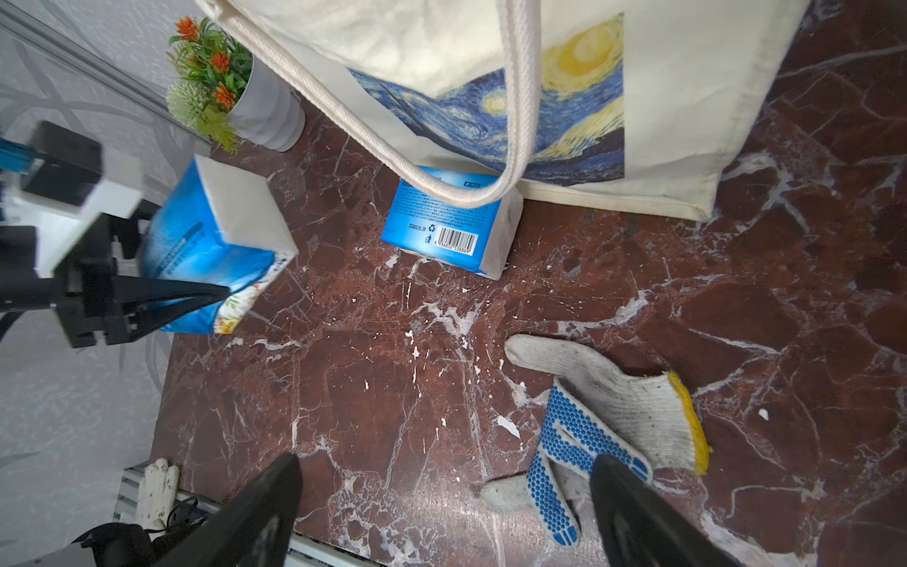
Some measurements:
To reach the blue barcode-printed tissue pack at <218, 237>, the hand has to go left.
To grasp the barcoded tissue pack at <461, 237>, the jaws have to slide right.
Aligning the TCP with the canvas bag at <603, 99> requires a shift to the right.
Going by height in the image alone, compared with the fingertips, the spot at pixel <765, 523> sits lower.
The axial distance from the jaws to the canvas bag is 150 mm.
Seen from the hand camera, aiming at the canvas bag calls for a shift up.
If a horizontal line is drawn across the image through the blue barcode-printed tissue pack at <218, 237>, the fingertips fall below it.
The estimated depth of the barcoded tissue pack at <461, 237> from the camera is 315 mm.
